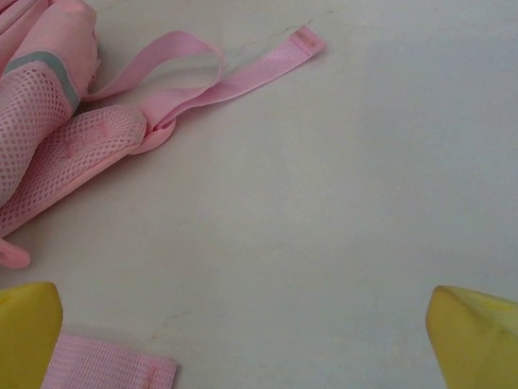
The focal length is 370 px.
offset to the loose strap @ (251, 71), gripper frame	6 mm to the right; 18 mm up; 196 mm forward.
